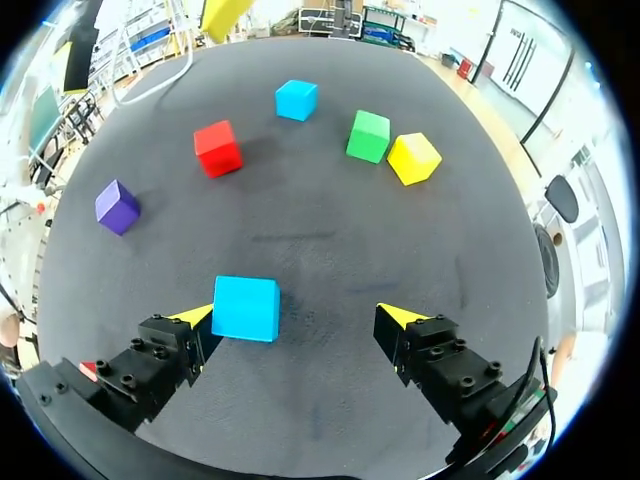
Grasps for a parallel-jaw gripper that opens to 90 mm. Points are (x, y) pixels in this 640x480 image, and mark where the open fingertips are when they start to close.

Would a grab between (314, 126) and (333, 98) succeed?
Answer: No

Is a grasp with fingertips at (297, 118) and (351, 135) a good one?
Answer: No

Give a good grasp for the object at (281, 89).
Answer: [[275, 100], [321, 111]]

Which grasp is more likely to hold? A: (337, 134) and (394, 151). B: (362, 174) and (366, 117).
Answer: B

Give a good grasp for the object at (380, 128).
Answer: [[348, 170], [394, 130]]

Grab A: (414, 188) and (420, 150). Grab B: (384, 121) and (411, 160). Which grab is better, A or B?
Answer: A

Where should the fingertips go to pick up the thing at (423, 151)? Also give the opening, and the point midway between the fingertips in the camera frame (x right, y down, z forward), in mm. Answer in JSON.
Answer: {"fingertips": [[391, 140], [432, 189]], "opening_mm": 59, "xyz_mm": [92, -60, 160]}

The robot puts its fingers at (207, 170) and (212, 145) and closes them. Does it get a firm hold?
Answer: No

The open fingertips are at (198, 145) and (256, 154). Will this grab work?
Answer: Yes

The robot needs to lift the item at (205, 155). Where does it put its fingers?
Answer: [[191, 168], [249, 144]]

